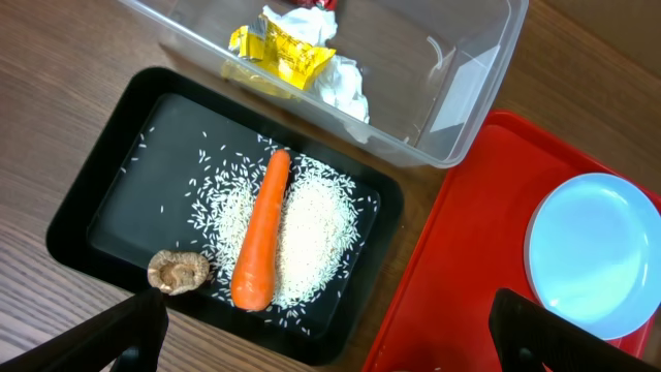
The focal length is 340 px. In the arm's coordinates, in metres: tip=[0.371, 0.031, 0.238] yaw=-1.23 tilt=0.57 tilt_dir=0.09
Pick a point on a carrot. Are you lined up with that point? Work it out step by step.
Carrot: at (253, 277)
Where the gripper would land: (290, 242)
Offset right in the image: about -0.033 m
Offset up in the image: about -0.028 m
Image right, in the arm's axes = (cos(yaw), sin(yaw)) = (cos(-1.23), sin(-1.23)) = (0.334, -0.942)
Image up, in the arm's axes = (-sin(yaw), cos(yaw)) = (0.942, 0.334)
Move = offset right * image right + offset up * image up = -0.033 * (0.334, -0.942) + (-0.028) * (0.942, 0.334) = (-0.037, 0.022) m
Goal = tip + move = (0.371, 0.031) + (-0.037, 0.022) = (0.334, 0.053) m
Distance to move = sqrt((-0.037)^2 + 0.022^2) = 0.043 m
Lined up (within 0.02 m)? 0.043 >= 0.02, so no
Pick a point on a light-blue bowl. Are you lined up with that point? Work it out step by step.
Light-blue bowl: at (593, 237)
Where the gripper would land: (290, 242)
Offset right in the image: about 0.359 m
Offset up in the image: about 0.006 m
Image right, in the arm's axes = (cos(yaw), sin(yaw)) = (cos(-1.23), sin(-1.23)) = (0.334, -0.942)
Image up, in the arm's axes = (-sin(yaw), cos(yaw)) = (0.942, 0.334)
Move = offset right * image right + offset up * image up = 0.359 * (0.334, -0.942) + 0.006 * (0.942, 0.334) = (0.126, -0.336) m
Goal = tip + move = (0.371, 0.031) + (0.126, -0.336) = (0.497, -0.305) m
Distance to move = sqrt(0.126^2 + (-0.336)^2) = 0.359 m
Lined up (within 0.02 m)? 0.359 >= 0.02, so no
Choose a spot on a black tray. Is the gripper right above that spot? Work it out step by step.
Black tray: at (111, 228)
Where the gripper would land: (290, 242)
Offset right in the image: about -0.169 m
Offset up in the image: about 0.012 m
Image right, in the arm's axes = (cos(yaw), sin(yaw)) = (cos(-1.23), sin(-1.23)) = (0.334, -0.942)
Image up, in the arm's axes = (-sin(yaw), cos(yaw)) = (0.942, 0.334)
Move = offset right * image right + offset up * image up = -0.169 * (0.334, -0.942) + 0.012 * (0.942, 0.334) = (-0.045, 0.163) m
Goal = tip + move = (0.371, 0.031) + (-0.045, 0.163) = (0.326, 0.194) m
Distance to move = sqrt((-0.045)^2 + 0.163^2) = 0.169 m
Lined up (within 0.02 m)? 0.169 >= 0.02, so no
